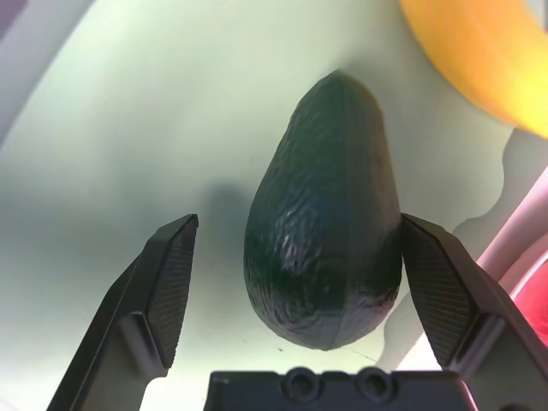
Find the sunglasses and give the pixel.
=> The camera can't see the sunglasses from here.
please estimate depth for the dark green avocado
[m]
=> The camera sees the dark green avocado at a depth of 0.091 meters.
